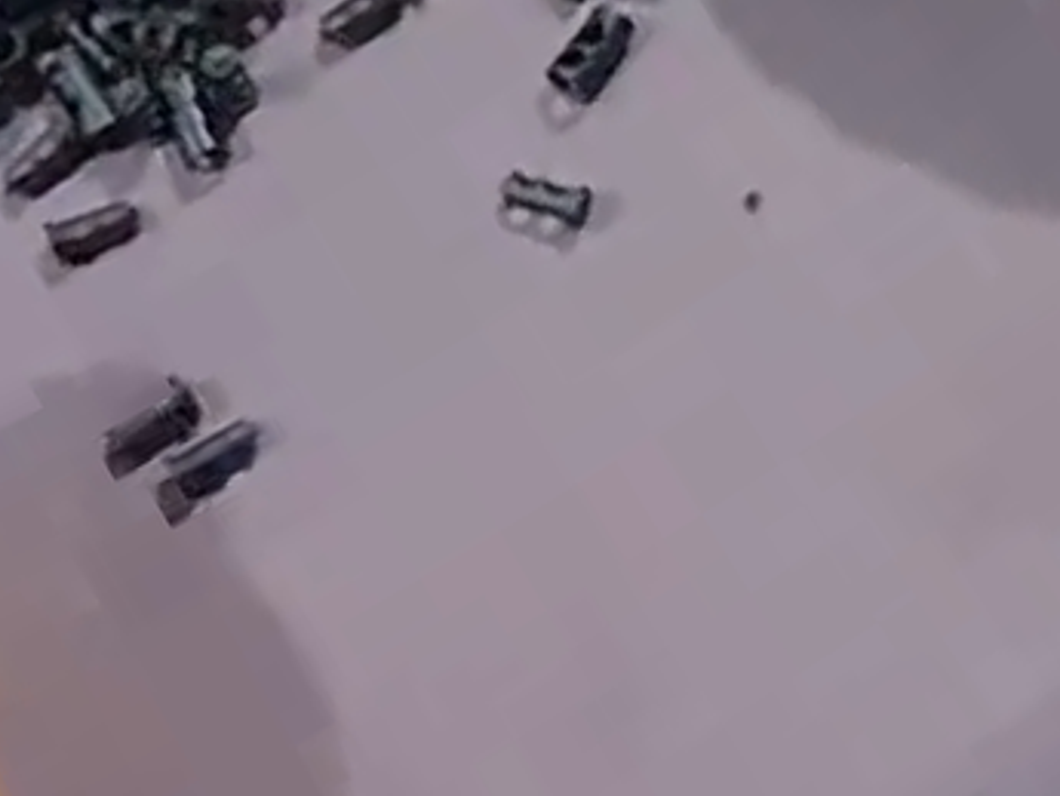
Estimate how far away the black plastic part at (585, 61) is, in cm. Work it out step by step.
Edge pixels: (624, 11), (563, 97)
Physical span ≈ 2.0 cm
Span in the image = √((624 - 563)² + (97 - 11)²) = 105 px
Focal length ≈ 1750 px
Depth = focal length · physical span / span in the image = 1750 · 2.0 / 105 = 33.3 cm
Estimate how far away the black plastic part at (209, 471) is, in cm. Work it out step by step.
Edge pixels: (157, 504), (260, 424)
Physical span ≈ 2.3 cm
Span in the image = √((260 - 157)² + (504 - 424)²) = 130 px
Depth = focal length · physical span / span in the image = 1750 · 2.3 / 130 = 31.0 cm
